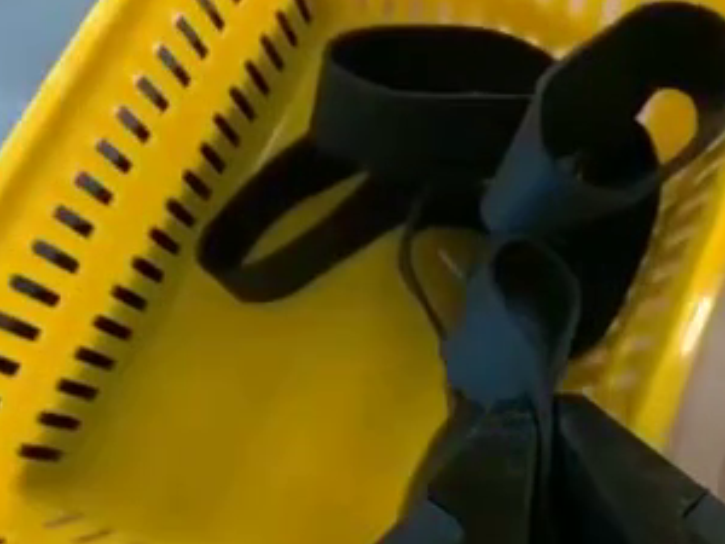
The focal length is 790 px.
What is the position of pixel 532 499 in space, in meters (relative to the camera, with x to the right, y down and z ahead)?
(0.016, 0.022, 0.072)

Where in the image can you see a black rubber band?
(600, 134)

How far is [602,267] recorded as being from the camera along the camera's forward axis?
134 mm

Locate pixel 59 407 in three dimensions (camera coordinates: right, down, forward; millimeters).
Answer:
(-58, 27, 161)

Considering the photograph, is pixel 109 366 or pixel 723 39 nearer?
pixel 723 39

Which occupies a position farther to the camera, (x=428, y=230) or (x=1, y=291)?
(x=428, y=230)

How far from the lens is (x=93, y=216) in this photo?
151 millimetres

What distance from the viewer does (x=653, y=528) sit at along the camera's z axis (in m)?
0.064

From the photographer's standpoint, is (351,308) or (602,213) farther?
(351,308)

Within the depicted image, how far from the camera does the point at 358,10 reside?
184 millimetres

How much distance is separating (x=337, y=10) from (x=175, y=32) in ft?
0.157

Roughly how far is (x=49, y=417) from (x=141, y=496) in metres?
0.024

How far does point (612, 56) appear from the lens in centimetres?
13.0

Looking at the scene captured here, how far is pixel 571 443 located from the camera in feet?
0.280

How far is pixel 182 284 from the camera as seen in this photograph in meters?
0.179

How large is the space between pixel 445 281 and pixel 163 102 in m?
0.067

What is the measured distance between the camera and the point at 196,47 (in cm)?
16.0

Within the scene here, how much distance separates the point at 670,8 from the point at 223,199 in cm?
10.3
